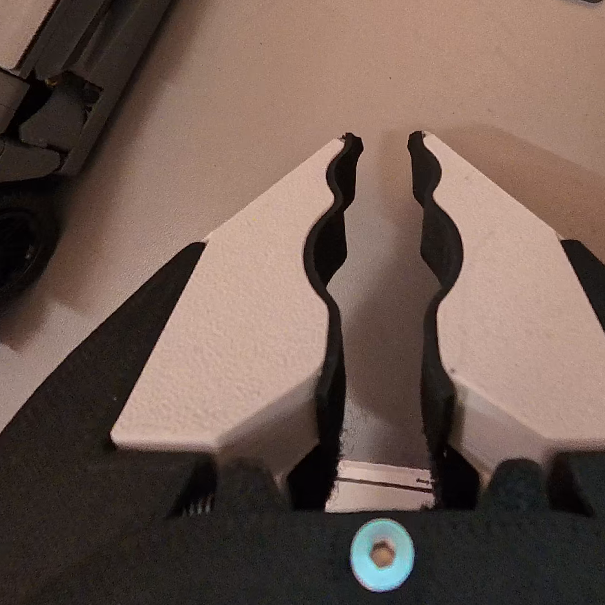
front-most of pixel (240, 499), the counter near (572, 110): Pixel (240, 499).
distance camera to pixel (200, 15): 17.4 cm.
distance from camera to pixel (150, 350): 8.2 cm.
